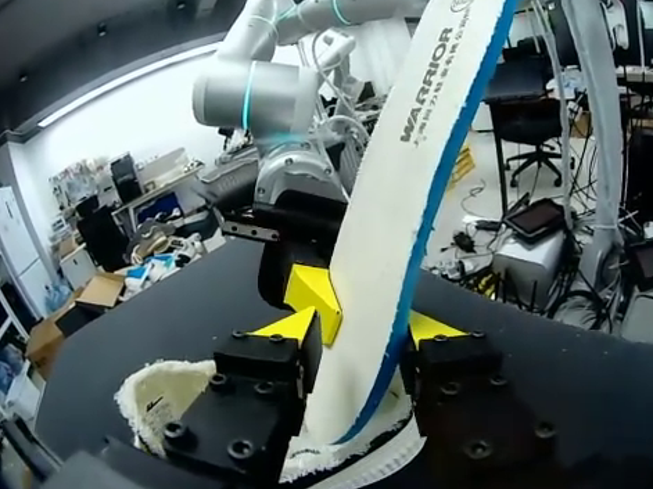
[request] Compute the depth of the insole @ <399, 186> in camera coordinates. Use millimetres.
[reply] Roughly 100 millimeters from the viewpoint.
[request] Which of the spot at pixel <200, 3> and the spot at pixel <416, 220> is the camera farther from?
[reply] The spot at pixel <200, 3>, I'd say.
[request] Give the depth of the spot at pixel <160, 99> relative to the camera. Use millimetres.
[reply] Its depth is about 3650 millimeters.
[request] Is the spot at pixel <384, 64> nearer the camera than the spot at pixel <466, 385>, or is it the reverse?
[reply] It's the spot at pixel <466, 385>.
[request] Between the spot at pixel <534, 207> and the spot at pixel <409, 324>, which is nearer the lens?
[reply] Looks like the spot at pixel <409, 324>.
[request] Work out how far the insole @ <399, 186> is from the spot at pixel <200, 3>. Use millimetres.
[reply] I'd say 4463 millimeters.
